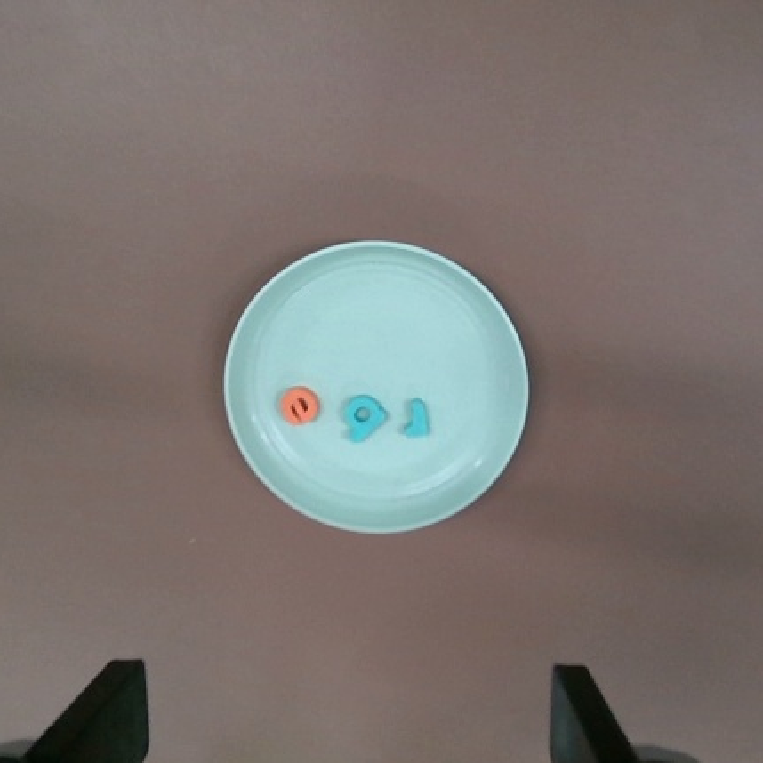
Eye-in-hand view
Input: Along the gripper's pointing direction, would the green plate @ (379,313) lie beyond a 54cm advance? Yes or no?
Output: no
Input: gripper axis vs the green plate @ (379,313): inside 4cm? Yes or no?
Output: no
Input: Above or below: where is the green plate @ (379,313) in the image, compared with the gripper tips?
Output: above
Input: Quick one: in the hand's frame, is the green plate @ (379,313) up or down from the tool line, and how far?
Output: 10.1cm up
